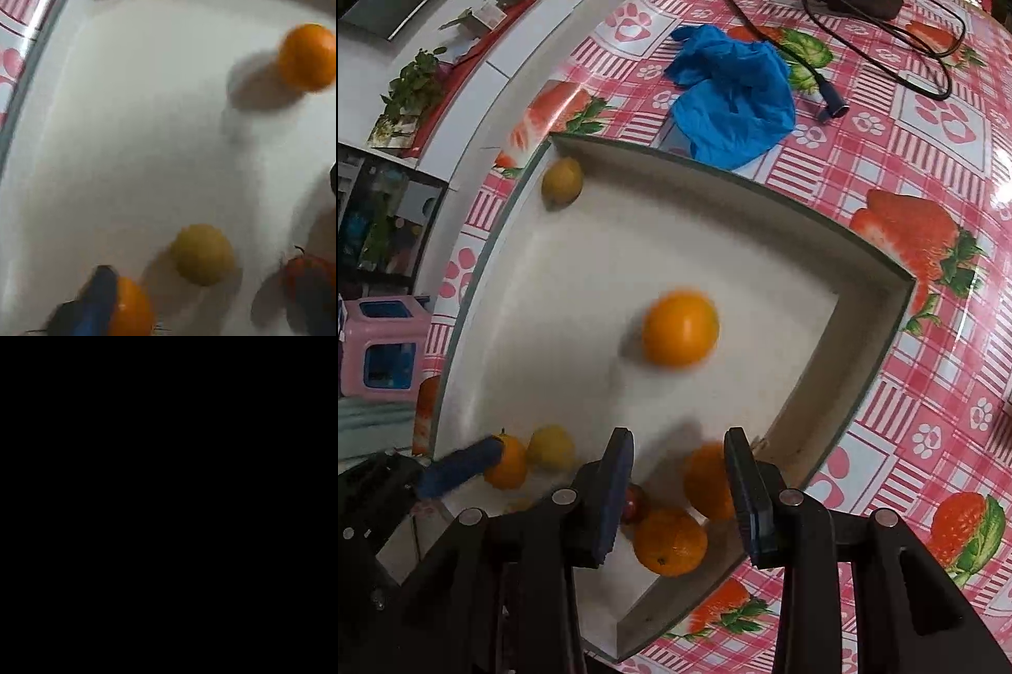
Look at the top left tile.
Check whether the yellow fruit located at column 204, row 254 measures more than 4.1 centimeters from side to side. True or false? false
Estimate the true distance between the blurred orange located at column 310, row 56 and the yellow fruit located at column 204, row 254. 9.6 centimeters
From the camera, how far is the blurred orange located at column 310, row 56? 13.7 centimeters
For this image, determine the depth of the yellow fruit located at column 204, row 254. 13.7 centimeters
